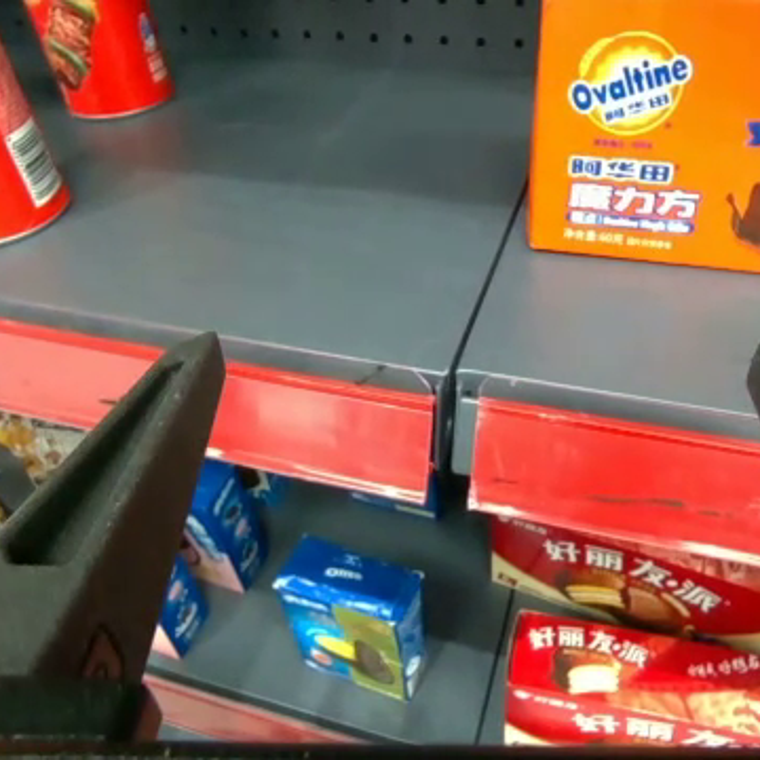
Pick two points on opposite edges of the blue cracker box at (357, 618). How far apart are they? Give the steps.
True span ≈ 11.2 cm
Edges: (281, 594), (422, 639)
Span in the image = sqrt((422 - 281)^2 + (639 - 594)^2) = 148 px
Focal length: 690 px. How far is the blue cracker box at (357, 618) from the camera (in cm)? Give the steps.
Depth = focal length * true span / span in the image = 690 * 11.2 / 148 = 52.2 cm
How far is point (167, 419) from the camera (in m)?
0.10
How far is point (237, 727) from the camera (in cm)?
57.5
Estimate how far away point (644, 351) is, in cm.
24.8
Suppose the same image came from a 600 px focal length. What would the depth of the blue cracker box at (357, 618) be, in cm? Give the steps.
Depth = focal length * true span / span in the image = 600 * 11.2 / 148 = 45.4 cm
